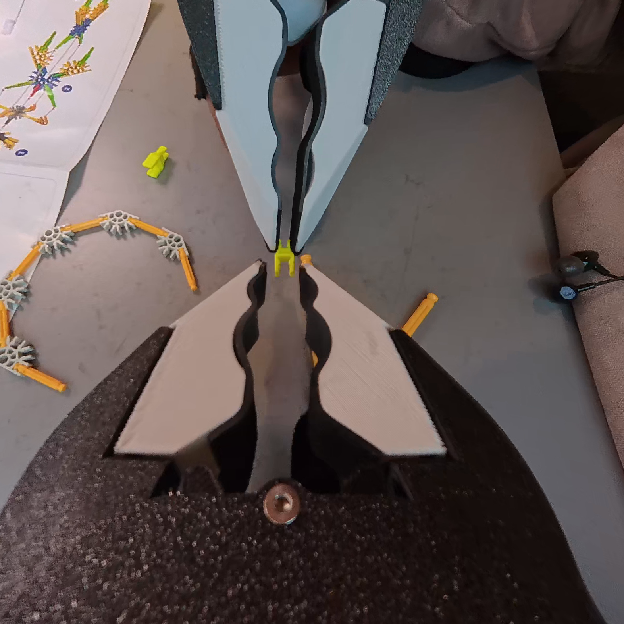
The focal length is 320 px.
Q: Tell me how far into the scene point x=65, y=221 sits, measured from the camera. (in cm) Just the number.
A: 17.1
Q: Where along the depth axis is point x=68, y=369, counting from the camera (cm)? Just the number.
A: 14.7
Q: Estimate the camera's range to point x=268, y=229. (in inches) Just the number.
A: 6.0
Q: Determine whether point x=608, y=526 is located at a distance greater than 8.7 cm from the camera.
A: Yes.
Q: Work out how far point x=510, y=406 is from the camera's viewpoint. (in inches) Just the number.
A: 6.9
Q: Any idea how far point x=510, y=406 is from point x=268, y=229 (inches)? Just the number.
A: 6.0
